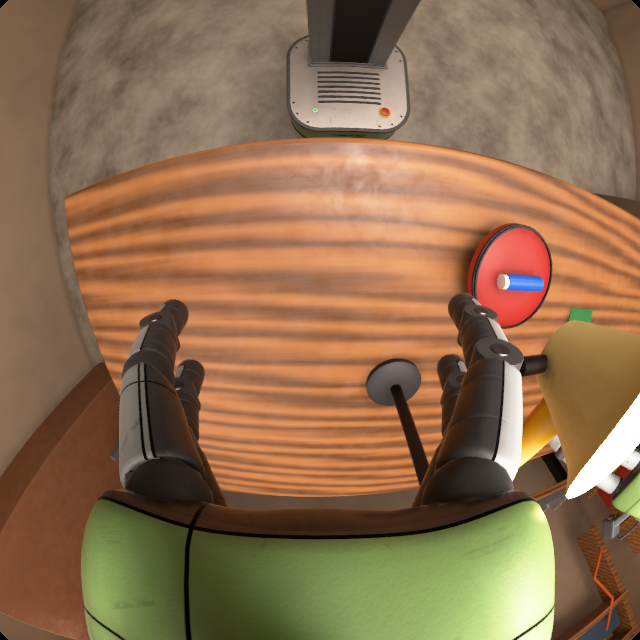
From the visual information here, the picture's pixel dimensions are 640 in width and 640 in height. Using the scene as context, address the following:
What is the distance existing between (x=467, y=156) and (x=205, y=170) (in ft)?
1.352

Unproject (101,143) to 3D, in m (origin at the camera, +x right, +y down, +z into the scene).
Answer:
(-1.233, -0.996, 0.926)

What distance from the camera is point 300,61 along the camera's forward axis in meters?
0.667

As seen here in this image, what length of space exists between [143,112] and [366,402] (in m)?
1.645

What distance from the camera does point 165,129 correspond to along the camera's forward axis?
94.8 cm

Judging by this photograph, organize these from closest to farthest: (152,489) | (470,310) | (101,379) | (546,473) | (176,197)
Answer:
(152,489), (470,310), (176,197), (101,379), (546,473)

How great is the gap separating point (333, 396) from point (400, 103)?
1.014m

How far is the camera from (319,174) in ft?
1.156

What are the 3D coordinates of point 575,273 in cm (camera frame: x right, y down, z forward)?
(56.9, -10.4, 40.2)

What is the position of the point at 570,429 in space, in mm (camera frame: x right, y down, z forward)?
(103, 45, 70)

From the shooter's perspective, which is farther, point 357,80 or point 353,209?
point 357,80

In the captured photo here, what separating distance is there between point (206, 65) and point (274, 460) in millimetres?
1672

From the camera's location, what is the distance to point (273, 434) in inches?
22.58

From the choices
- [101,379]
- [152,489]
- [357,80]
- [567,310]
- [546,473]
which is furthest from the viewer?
[546,473]

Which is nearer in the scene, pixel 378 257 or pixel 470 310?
pixel 470 310

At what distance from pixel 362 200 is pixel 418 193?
89 mm

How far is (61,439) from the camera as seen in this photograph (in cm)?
85.0

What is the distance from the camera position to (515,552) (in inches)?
0.74

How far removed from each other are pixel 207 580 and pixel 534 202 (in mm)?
578

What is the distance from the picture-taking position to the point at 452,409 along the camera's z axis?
0.102 meters

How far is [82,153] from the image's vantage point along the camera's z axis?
3.049 feet

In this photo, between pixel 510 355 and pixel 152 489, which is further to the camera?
pixel 510 355

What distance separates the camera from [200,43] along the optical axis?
29.11 inches
